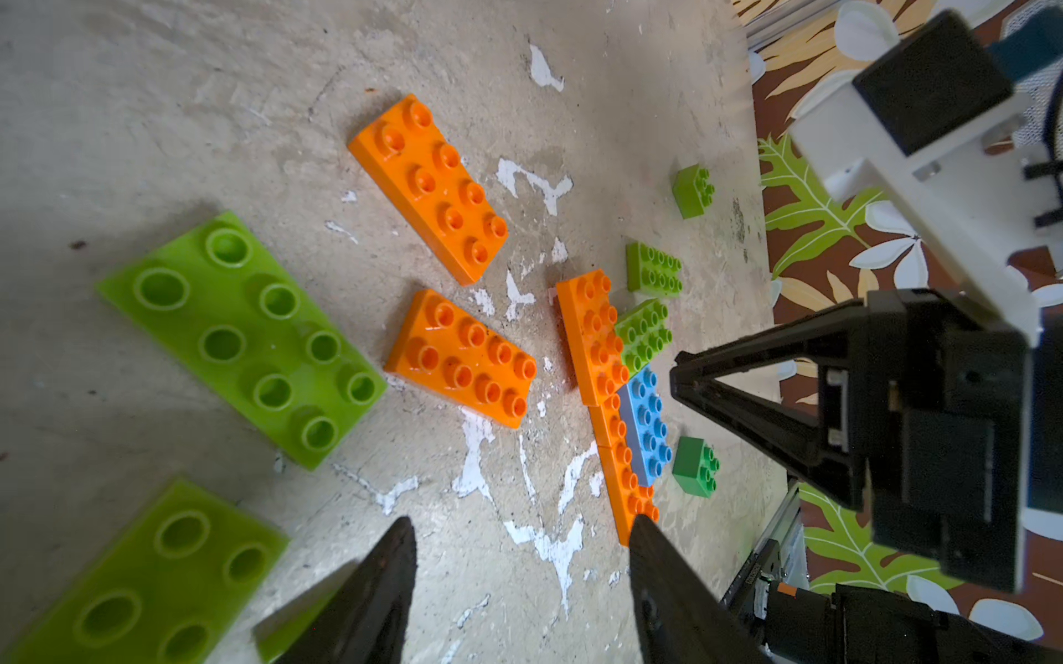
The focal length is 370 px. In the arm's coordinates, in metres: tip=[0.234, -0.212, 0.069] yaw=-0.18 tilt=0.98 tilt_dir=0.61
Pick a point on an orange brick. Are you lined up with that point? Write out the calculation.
Orange brick: at (404, 153)
Going straight down, the gripper lands at: (408, 493)
Error right in the image ~ -0.015 m
Error up in the image ~ 0.113 m
Image right, in the arm's axes = (cos(yaw), sin(yaw)) = (cos(-0.18), sin(-0.18)) = (0.984, -0.179)
Image up, in the arm's axes = (-sin(yaw), cos(yaw)) = (0.179, 0.984)
Move = error right * image right + error up * image up = -0.015 * (0.984, -0.179) + 0.113 * (0.179, 0.984) = (0.005, 0.114) m
Goal = tip + move = (0.234, -0.212) + (0.005, 0.114) = (0.239, -0.098) m
Distance to move = sqrt(0.005**2 + 0.114**2) = 0.114 m
Lined up (within 0.02 m)? 0.114 >= 0.02, so no
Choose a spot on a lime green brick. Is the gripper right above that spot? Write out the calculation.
Lime green brick: at (208, 294)
Going straight down, the gripper lands at: (408, 493)
Error right in the image ~ -0.063 m
Error up in the image ~ 0.057 m
Image right, in the arm's axes = (cos(yaw), sin(yaw)) = (cos(-0.18), sin(-0.18)) = (0.984, -0.179)
Image up, in the arm's axes = (-sin(yaw), cos(yaw)) = (0.179, 0.984)
Move = error right * image right + error up * image up = -0.063 * (0.984, -0.179) + 0.057 * (0.179, 0.984) = (-0.052, 0.067) m
Goal = tip + move = (0.234, -0.212) + (-0.052, 0.067) = (0.182, -0.145) m
Distance to move = sqrt((-0.052)**2 + 0.067**2) = 0.085 m
Lined up (within 0.02 m)? 0.085 >= 0.02, so no
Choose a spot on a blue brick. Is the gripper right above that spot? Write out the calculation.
Blue brick: at (640, 402)
Going straight down, the gripper lands at: (408, 493)
Error right in the image ~ 0.140 m
Error up in the image ~ 0.028 m
Image right, in the arm's axes = (cos(yaw), sin(yaw)) = (cos(-0.18), sin(-0.18)) = (0.984, -0.179)
Image up, in the arm's axes = (-sin(yaw), cos(yaw)) = (0.179, 0.984)
Move = error right * image right + error up * image up = 0.140 * (0.984, -0.179) + 0.028 * (0.179, 0.984) = (0.143, 0.002) m
Goal = tip + move = (0.234, -0.212) + (0.143, 0.002) = (0.377, -0.210) m
Distance to move = sqrt(0.143**2 + 0.002**2) = 0.143 m
Lined up (within 0.02 m)? 0.143 >= 0.02, so no
